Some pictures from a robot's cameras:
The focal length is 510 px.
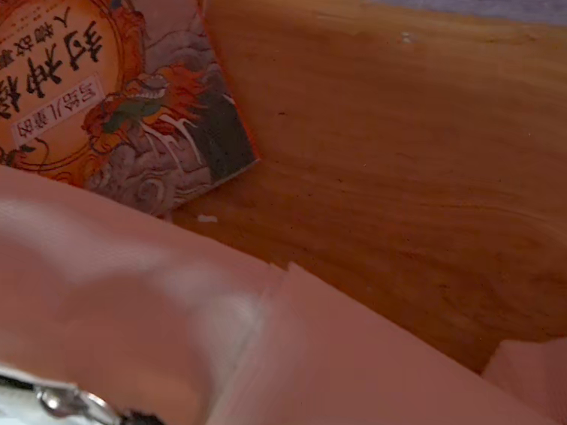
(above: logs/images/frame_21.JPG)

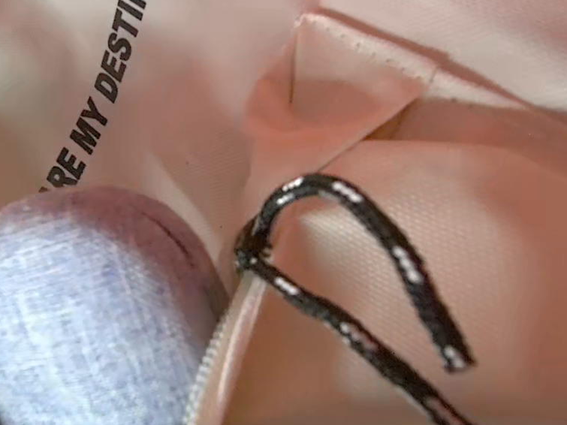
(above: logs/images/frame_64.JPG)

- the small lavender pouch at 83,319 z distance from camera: 9.4 centimetres
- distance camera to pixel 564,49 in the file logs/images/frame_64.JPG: 12.2 centimetres
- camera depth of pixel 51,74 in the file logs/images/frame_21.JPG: 24.2 centimetres
